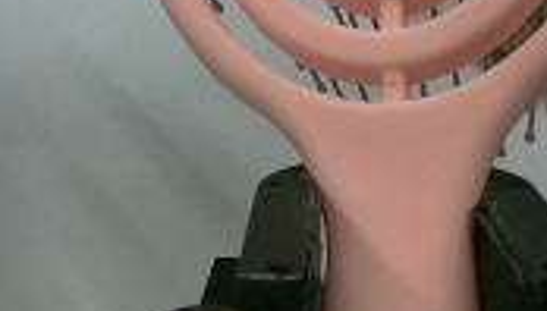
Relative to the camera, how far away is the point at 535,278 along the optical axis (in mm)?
71

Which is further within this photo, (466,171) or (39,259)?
(39,259)

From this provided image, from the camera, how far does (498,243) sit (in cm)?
8.1

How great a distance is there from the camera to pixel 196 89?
0.308m

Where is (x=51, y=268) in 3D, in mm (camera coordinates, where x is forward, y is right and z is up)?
(255, -80, -41)

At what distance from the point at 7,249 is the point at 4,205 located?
0.91 inches

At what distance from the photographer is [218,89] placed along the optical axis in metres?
0.306

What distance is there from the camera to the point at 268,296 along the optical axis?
74mm

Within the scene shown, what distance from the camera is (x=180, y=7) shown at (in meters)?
0.105

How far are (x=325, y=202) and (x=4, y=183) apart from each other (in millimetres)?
225

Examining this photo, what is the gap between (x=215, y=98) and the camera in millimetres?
302

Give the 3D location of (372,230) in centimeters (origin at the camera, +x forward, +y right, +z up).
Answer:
(9.0, 1.3, -1.0)

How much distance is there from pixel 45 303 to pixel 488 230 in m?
0.197

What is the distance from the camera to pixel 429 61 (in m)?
0.094

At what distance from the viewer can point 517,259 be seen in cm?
7.6

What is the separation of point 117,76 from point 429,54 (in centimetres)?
24.8

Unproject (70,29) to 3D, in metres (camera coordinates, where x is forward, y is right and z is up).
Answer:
(0.354, -0.100, 0.063)

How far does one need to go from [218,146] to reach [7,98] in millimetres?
109

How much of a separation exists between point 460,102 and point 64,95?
25.7 cm
